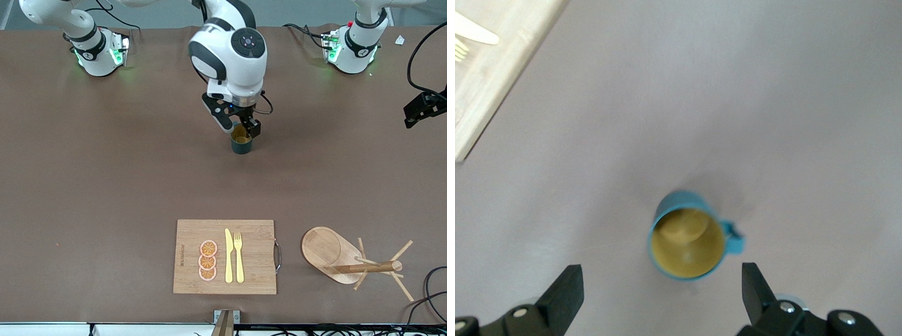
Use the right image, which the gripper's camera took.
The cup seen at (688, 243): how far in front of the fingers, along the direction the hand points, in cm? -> 18.6 cm
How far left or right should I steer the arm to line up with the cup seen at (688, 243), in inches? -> right 0.9 in
